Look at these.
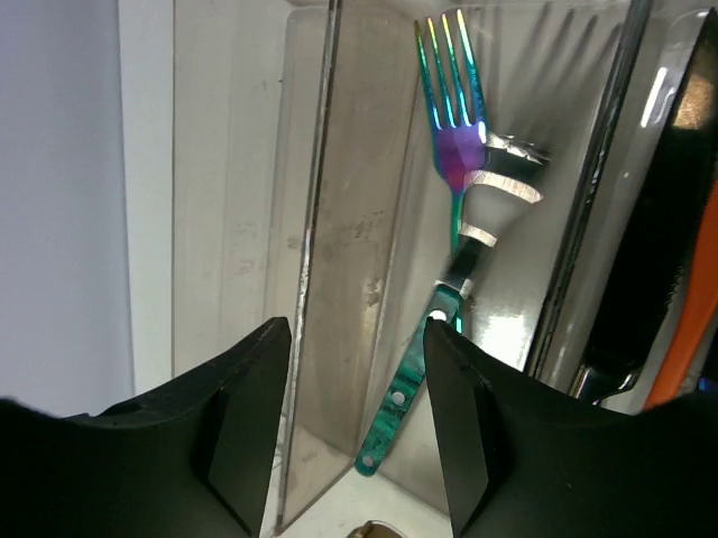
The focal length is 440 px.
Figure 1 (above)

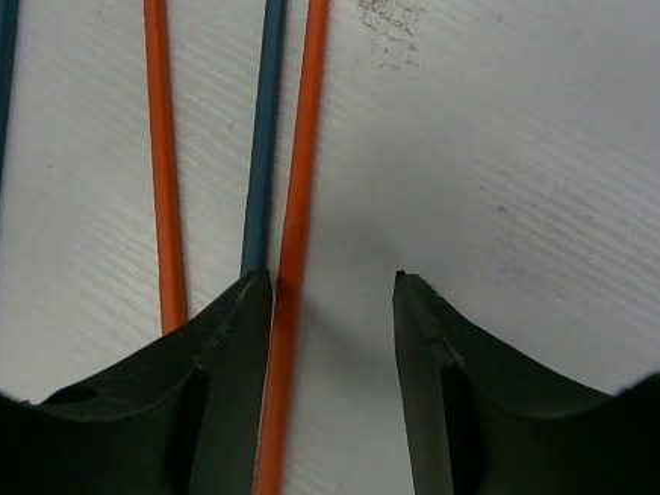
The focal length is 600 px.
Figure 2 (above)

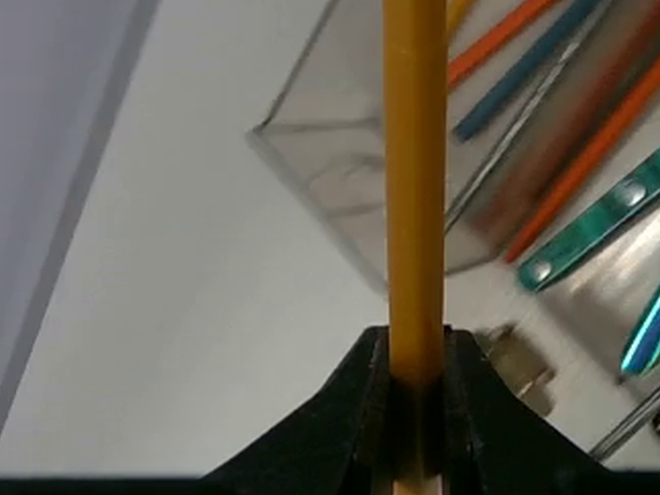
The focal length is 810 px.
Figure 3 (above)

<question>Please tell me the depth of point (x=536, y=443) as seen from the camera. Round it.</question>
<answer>3 inches</answer>
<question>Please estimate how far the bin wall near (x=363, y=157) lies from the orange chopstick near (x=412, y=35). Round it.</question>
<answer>9 inches</answer>
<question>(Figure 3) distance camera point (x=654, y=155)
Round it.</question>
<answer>9 inches</answer>
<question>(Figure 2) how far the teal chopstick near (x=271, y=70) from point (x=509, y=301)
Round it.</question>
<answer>3 inches</answer>
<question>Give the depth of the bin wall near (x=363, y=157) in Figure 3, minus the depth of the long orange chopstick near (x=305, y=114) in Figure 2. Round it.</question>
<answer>6 inches</answer>
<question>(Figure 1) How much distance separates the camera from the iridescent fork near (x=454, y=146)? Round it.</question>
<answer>7 inches</answer>
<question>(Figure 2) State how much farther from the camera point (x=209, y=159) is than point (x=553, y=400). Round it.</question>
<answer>3 inches</answer>
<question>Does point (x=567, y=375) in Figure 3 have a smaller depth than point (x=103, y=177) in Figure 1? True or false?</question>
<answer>true</answer>
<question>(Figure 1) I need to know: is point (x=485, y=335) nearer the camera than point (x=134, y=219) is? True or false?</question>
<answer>true</answer>
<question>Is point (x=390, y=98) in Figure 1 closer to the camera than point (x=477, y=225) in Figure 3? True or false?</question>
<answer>true</answer>
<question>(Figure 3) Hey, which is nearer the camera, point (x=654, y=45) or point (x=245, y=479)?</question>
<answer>point (x=245, y=479)</answer>
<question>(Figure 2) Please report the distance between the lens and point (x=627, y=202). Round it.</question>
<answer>6 inches</answer>
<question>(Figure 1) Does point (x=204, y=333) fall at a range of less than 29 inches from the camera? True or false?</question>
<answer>true</answer>
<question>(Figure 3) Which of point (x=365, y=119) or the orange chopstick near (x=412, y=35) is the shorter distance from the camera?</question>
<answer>the orange chopstick near (x=412, y=35)</answer>
